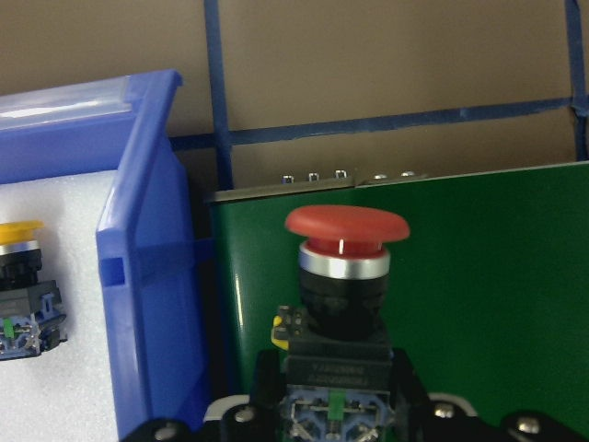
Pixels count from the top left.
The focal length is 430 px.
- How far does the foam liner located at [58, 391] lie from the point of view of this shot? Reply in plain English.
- I'd estimate 27.1 centimeters.
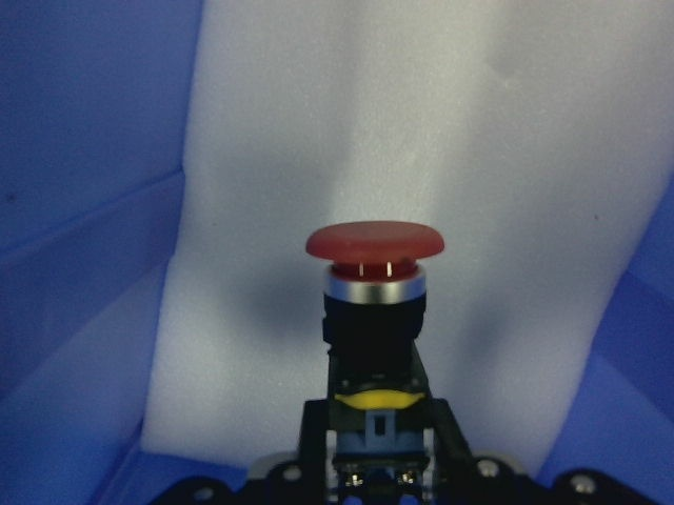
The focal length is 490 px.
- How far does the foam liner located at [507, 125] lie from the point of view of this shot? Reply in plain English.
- I'd estimate 17.4 centimeters.
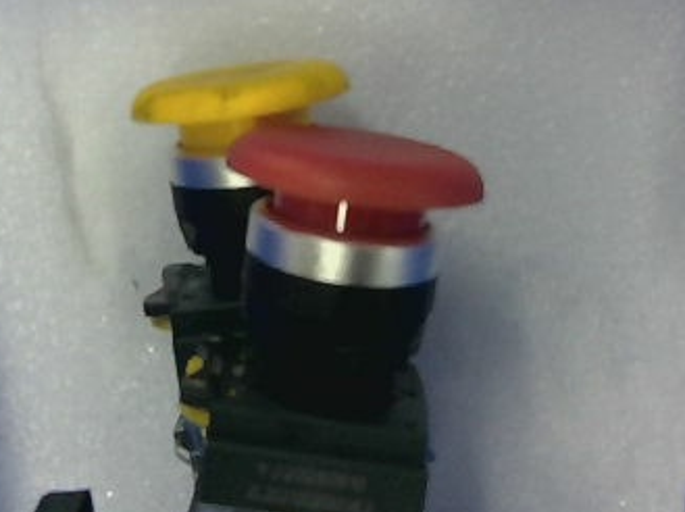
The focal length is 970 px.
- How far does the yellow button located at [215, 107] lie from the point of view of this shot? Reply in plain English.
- I'd estimate 15.8 centimeters.
